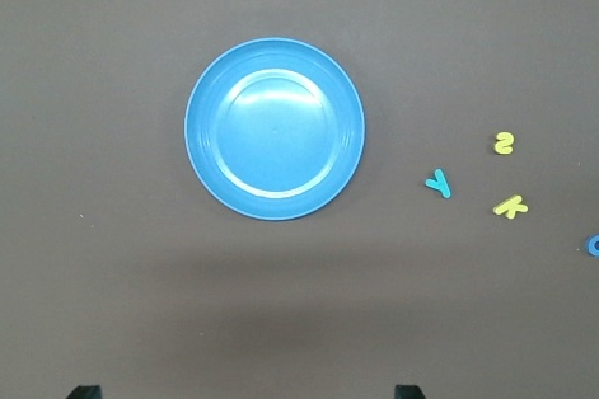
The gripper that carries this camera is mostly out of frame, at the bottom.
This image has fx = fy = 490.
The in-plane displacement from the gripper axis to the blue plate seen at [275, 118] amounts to 0.3 centimeters right and 13.0 centimeters up.
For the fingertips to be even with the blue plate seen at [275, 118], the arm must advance 40.2 centimeters.
